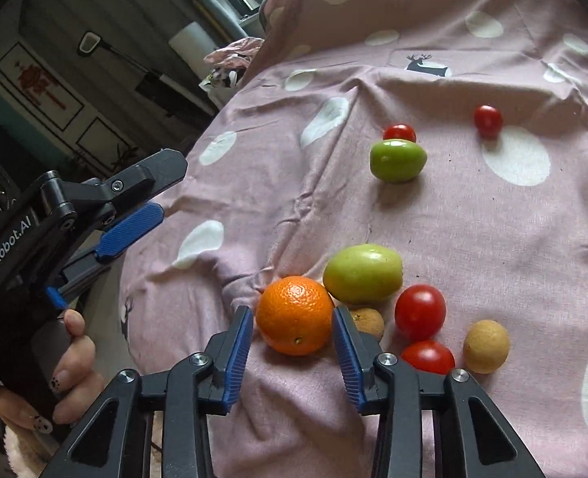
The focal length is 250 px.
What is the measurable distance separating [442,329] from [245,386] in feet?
0.373

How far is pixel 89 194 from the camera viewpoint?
66 mm

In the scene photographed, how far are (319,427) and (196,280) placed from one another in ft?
0.566

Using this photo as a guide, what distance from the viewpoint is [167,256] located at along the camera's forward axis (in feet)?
0.900

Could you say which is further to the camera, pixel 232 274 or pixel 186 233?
pixel 186 233

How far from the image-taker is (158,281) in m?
0.251

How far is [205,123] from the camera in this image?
1185mm

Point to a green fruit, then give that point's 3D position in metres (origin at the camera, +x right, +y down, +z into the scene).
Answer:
(363, 274), at (0.036, 0.018, 0.126)

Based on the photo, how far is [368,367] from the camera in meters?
0.073

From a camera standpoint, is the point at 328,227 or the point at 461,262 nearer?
the point at 461,262

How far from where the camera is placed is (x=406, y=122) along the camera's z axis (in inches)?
7.72

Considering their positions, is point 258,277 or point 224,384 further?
point 258,277

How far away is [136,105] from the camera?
1435 mm

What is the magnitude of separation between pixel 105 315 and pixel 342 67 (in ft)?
5.742

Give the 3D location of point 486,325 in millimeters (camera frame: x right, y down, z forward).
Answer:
(93, 40, 89)

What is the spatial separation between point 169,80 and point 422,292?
53.61 inches

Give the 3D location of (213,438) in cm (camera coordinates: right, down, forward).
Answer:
(-6.0, 14.7, 13.5)

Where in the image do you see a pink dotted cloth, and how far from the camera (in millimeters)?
(476, 221), 134 millimeters

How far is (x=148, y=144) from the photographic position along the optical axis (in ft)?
5.952

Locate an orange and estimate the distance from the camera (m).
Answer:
(295, 315), 0.121 m
